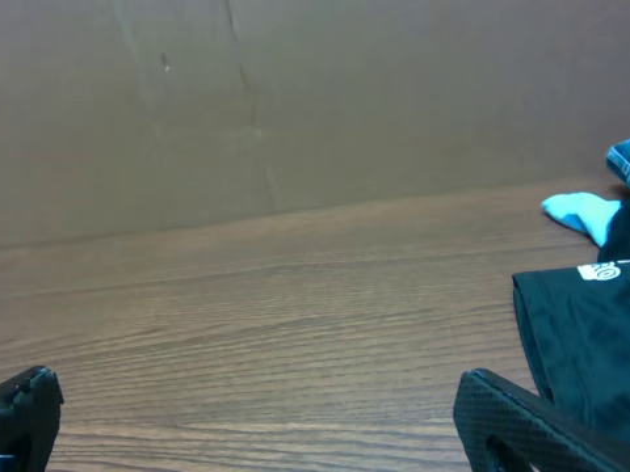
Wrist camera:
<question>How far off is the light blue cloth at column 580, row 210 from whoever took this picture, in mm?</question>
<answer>441 mm</answer>
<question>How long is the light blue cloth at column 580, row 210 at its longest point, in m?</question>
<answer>0.071 m</answer>
